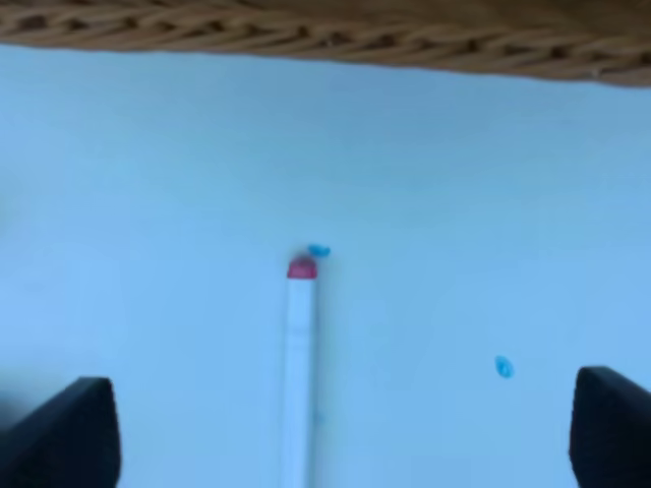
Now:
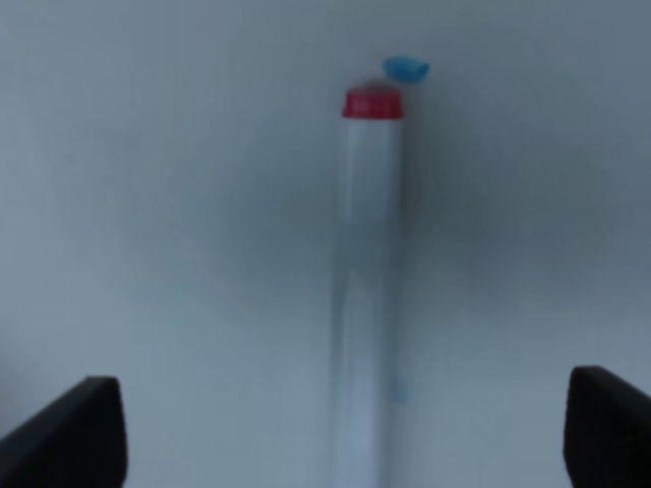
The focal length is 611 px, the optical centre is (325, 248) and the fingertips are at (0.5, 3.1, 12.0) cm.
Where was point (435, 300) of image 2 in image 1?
[339, 366]
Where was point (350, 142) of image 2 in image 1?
[290, 290]
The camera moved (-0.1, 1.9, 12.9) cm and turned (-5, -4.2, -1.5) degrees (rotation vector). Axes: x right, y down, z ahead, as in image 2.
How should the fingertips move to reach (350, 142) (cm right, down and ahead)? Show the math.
In image 1: (290, 290)
Lens distortion: small
Without the rotation = (290, 290) rotated by (5, 4.2, 1.5) degrees = (334, 236)
Parallax in y = 236 - 142 = 94 px
Pixels from centre = 236 - 248 = -12 px
Depth = (focal length × move down - pixels from centre × move ahead) / parallax = (611 × 1.9 - (-12) × 12.9) / 94 = (1160.9 - (-154.8)) / 94 = 1315.7 / 94 = 14.0 cm
Right of the camera = (x - centre x) × depth / focal length = (350 - 325) × 14.0 / 611 = 0.6 cm
Down from the camera = (y - centre y) × depth / focal length = (142 - 248) × 14.0 / 611 = -2.4 cm
From the fingertips = (right, down, depth) - fingertips = (0.6, -2.4, 14.0) - (0.5, 3.1, 12.0) = (0.1, -5.5, 2.0) cm
Would closing now pinch that exact spot? no
